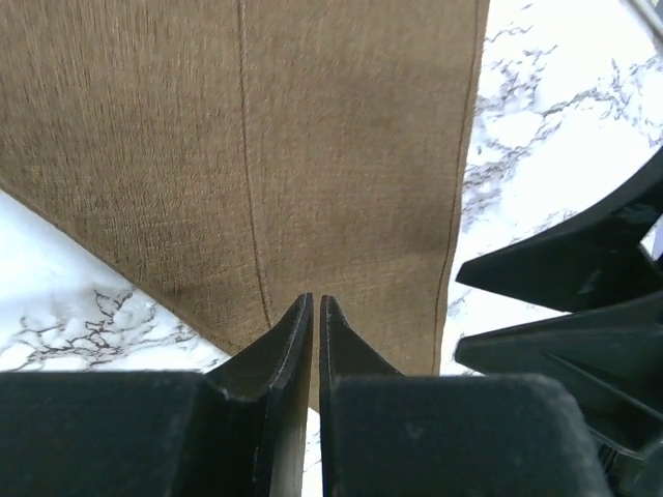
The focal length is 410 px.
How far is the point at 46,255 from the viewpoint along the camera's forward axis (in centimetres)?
14.4

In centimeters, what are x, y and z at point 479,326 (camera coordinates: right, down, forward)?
(12.4, 6.3, 34.7)

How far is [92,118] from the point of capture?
14.1cm

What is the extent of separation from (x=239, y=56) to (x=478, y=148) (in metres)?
0.184

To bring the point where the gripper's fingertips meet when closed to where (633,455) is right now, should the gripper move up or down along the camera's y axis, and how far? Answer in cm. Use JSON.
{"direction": "down", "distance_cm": 6.1}

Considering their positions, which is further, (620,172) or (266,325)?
(620,172)

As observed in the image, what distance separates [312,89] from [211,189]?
68 millimetres

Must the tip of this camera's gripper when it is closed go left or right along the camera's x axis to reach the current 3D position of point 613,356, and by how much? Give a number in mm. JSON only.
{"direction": "right", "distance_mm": 116}

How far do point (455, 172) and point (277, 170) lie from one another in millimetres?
135

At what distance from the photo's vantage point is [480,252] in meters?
0.320

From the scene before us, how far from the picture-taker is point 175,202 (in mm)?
165

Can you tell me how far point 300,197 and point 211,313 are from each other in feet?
0.230

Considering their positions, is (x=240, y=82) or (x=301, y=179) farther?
(x=301, y=179)

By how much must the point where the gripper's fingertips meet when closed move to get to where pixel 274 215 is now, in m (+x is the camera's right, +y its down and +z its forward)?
(-0.023, -0.037, 0.046)

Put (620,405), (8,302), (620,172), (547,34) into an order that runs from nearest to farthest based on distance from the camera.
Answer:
(8,302) → (620,405) → (547,34) → (620,172)

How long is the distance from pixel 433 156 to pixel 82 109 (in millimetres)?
190

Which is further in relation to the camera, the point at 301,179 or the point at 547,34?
the point at 547,34

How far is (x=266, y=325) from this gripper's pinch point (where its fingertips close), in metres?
0.068

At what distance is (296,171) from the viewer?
0.646ft

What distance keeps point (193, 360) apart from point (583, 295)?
0.210 metres

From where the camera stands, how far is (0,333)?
142 millimetres

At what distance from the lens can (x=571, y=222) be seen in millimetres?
213

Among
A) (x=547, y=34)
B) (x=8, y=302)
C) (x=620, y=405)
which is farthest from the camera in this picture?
(x=547, y=34)

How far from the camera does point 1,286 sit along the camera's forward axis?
5.46 inches

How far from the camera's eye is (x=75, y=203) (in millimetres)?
144

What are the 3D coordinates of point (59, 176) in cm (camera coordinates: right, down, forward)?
(-9.6, -2.7, 14.0)

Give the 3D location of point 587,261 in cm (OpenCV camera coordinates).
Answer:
(13.5, 0.4, 21.3)
